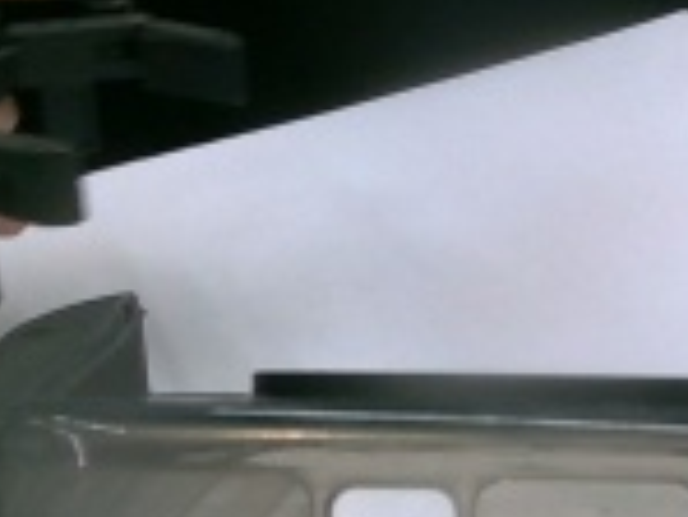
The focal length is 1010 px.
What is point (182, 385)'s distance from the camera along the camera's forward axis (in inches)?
15.43

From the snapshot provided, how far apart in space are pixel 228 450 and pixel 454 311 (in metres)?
0.332

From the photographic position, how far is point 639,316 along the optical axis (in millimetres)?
374

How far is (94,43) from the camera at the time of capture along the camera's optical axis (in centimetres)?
35.6

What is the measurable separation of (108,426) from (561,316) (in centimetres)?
32.4

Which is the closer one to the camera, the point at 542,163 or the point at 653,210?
the point at 653,210

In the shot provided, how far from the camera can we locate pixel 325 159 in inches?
21.60

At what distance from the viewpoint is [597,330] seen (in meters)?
0.372

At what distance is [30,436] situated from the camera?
7.8 centimetres

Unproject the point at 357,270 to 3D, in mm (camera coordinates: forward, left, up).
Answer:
(441, -7, -5)

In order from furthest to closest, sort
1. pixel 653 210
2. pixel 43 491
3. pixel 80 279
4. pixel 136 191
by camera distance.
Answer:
pixel 136 191
pixel 80 279
pixel 653 210
pixel 43 491

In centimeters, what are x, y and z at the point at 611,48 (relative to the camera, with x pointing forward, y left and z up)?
(60.9, -16.6, 13.0)

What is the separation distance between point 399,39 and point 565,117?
645mm

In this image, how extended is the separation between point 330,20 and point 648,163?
0.683m

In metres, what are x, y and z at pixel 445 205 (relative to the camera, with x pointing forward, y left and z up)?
(0.479, -0.050, 0.025)

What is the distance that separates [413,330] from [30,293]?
7.53 inches

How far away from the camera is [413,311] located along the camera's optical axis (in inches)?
16.04

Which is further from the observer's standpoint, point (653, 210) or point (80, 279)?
point (80, 279)

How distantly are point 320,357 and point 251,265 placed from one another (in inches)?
3.48

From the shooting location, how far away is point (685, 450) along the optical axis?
0.070 metres

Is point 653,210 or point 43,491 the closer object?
point 43,491

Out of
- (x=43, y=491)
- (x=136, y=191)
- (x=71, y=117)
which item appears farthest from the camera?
(x=136, y=191)

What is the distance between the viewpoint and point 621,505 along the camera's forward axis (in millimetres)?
72
